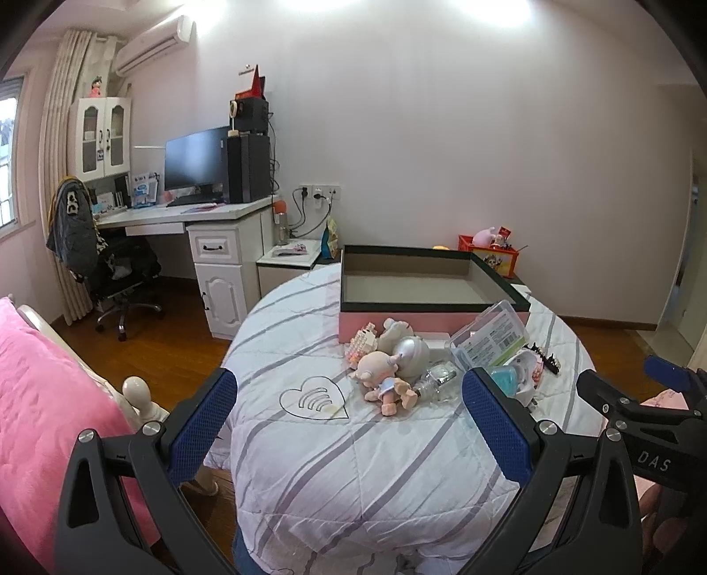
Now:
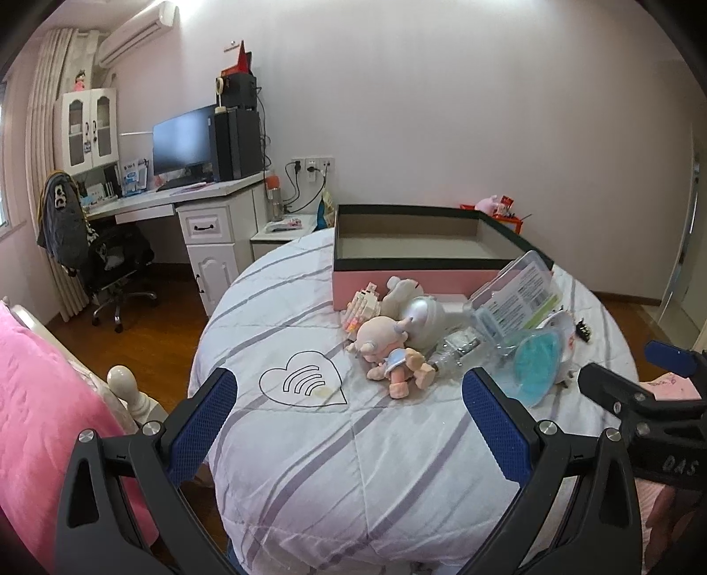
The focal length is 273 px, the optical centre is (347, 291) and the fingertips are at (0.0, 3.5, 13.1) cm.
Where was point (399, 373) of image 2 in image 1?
[390, 396]
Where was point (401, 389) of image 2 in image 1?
[390, 408]
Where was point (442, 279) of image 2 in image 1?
[430, 320]
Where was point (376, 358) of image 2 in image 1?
[372, 384]
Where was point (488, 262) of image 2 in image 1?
[470, 307]
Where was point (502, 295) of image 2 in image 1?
[477, 336]
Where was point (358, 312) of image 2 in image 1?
[359, 347]
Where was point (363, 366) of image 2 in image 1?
[362, 390]
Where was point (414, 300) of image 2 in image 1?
[404, 339]
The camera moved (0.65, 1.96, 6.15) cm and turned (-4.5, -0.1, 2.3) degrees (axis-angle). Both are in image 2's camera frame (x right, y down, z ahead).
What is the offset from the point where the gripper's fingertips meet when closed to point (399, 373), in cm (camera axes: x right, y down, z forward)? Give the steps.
Match in image 1: (390, 396)
Lens distortion: small
Without the rotation = (390, 396) rotated by (4.5, 0.1, -2.3) degrees = (393, 370)
Disparity in x = 393 - 399 = -6 px, too small to triangulate
Depth by eye ≈ 19.5 cm
Right of the camera ≈ 3.9 cm
Down from the camera ≈ 6.2 cm
Offset = (right, down, depth) - fingertips = (3.9, 6.2, 19.5) - (0.0, 3.5, 13.1) = (3.9, 2.7, 6.4) cm
Is that point where the fingertips would close? no
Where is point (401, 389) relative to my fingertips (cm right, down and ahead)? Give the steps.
Match in image 1: (390, 408)
Lens distortion: small
Without the rotation = (390, 408) rotated by (4.5, 0.1, -2.3) degrees = (393, 382)
Disparity in x = 393 - 401 = -8 px, too small to triangulate
Depth by eye ≈ 18.9 cm
Right of the camera ≈ 4.0 cm
Down from the camera ≈ 7.2 cm
Offset = (right, down, depth) - fingertips = (4.0, 7.2, 18.9) - (0.0, 3.5, 13.1) = (4.0, 3.7, 5.8) cm
Is that point where the fingertips would close? no
